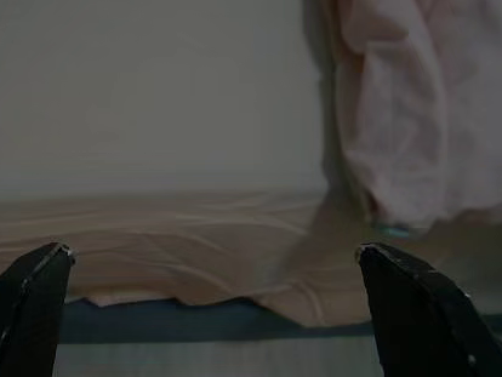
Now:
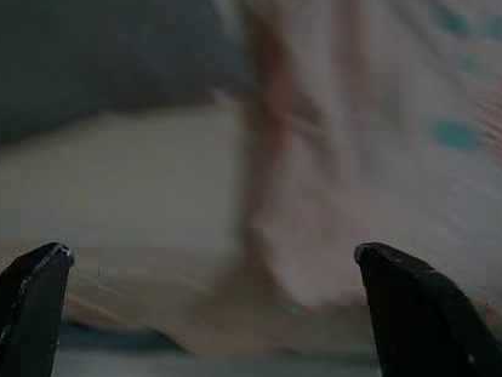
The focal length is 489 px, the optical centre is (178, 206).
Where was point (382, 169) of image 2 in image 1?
[475, 73]
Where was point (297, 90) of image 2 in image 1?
[369, 15]
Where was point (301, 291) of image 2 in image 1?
[405, 211]
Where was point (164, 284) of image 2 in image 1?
[261, 234]
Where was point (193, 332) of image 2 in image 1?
[299, 298]
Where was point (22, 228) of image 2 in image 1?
[118, 190]
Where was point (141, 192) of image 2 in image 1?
[225, 144]
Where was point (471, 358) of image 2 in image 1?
on the gripper
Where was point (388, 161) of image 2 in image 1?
[481, 64]
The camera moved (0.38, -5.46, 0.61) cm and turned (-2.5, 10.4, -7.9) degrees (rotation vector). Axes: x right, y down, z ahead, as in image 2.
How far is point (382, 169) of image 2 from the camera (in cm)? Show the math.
In image 1: (475, 73)
Lens distortion: small
With the camera's turn undone = (475, 73) rotated by (2.5, -10.4, 7.9) degrees = (382, 96)
Shift in y = 96 − 169 = -73 px
Pixels from centre = 96 − 206 = -110 px
Depth = (focal length × move down − pixels from centre × move ahead) / shift = (489 × (-5.46) − (-110) × 0.61) / (-73) = (-2669.94 − (-67.1)) / (-73) = -2602.84 / (-73) = 35.7 cm
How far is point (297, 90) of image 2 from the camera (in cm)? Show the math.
In image 1: (369, 15)
Lens distortion: small
With the camera's turn undone = (369, 15) rotated by (2.5, -10.4, 7.9) degrees = (299, 23)
Shift in y = 23 − 90 = -67 px
Pixels from centre = 23 − 206 = -183 px
Depth = (focal length × move down − pixels from centre × move ahead) / shift = (489 × (-5.46) − (-183) × 0.61) / (-67) = (-2669.94 − (-111.63)) / (-67) = -2558.31 / (-67) = 38.2 cm
